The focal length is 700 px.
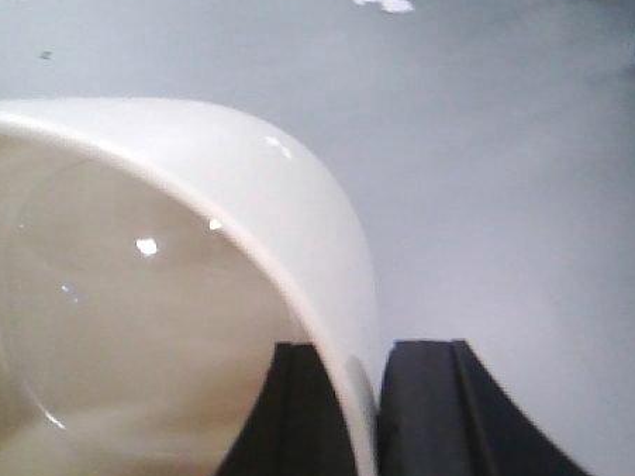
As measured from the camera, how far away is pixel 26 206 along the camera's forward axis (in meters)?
0.18

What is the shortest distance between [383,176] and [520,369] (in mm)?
453

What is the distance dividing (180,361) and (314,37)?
1.46m

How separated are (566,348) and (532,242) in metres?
0.20

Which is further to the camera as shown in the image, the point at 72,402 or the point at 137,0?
the point at 137,0

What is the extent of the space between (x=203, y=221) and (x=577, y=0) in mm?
1521

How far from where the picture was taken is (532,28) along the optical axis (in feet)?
4.82

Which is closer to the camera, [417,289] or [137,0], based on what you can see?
[417,289]

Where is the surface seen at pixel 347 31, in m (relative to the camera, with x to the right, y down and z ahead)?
(0.067, -0.471, 1.569)

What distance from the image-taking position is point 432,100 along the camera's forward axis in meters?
1.42

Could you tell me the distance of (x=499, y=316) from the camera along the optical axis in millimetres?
1160

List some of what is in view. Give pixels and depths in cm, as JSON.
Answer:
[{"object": "floor", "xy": [513, 168], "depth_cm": 130.2}, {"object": "bin", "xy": [130, 296], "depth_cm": 21.0}]

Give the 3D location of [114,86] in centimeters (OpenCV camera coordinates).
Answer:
(-45.6, -34.4, 160.8)

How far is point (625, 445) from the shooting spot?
1.02m

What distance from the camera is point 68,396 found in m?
0.21

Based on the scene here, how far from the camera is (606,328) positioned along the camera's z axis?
43.88 inches

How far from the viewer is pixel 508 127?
1351 mm

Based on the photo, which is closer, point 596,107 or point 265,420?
point 265,420
